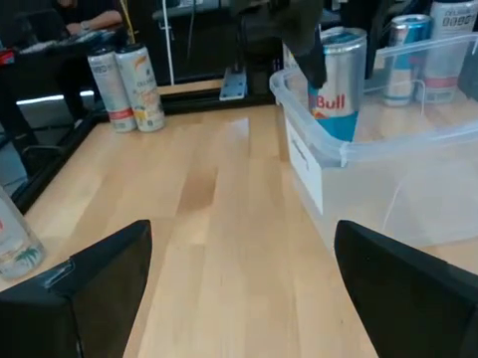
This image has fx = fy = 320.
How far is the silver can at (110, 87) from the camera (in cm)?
57.7
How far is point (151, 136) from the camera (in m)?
0.614
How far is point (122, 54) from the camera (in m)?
0.542
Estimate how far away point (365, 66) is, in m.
0.317
